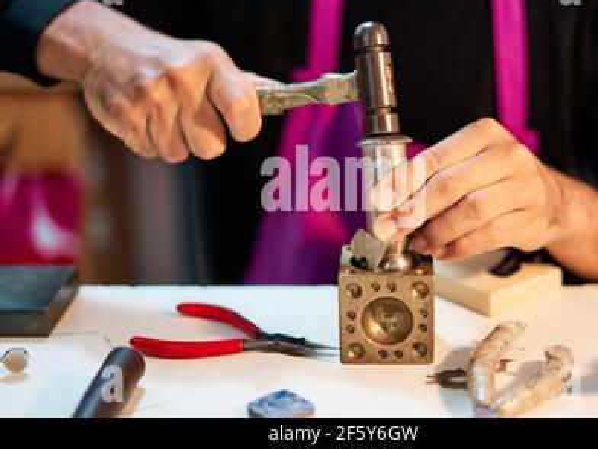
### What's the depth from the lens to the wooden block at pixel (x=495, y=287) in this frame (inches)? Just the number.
35.1

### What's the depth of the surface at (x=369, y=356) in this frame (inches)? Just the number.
31.7

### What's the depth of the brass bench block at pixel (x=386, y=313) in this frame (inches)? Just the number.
31.6

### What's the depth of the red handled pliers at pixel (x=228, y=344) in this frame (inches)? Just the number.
32.3

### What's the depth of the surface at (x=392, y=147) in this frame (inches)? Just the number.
30.9

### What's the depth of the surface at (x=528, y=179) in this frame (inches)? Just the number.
33.7

